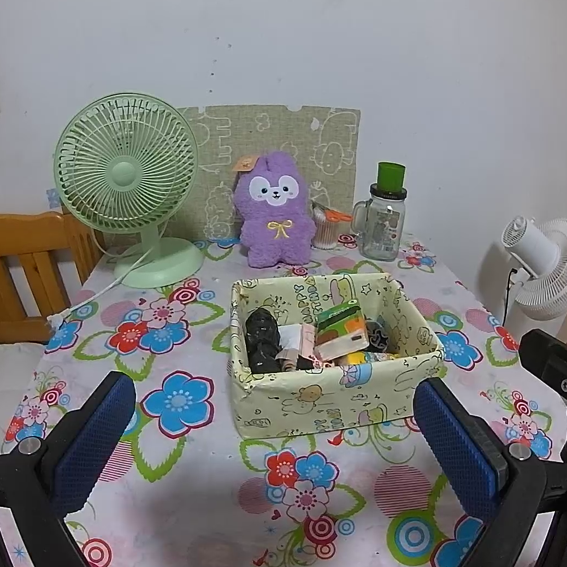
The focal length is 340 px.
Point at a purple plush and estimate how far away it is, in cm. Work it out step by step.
Position in the image: (278, 228)
Opposite edges: (242, 216), (307, 204)
Size in the image = √((307 − 242)² + (216 − 204)²) = 66 px
Real size ≈ 12.2 cm
Distance = focal length × real size ÷ size in the image = 340 × 12.2 ÷ 66 = 62.8 cm
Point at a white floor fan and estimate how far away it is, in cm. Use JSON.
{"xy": [557, 255], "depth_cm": 62.5}
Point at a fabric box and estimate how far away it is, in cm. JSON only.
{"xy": [290, 403], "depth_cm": 27.3}
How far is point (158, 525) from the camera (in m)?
0.224
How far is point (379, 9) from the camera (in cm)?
50.1
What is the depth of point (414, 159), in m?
0.685
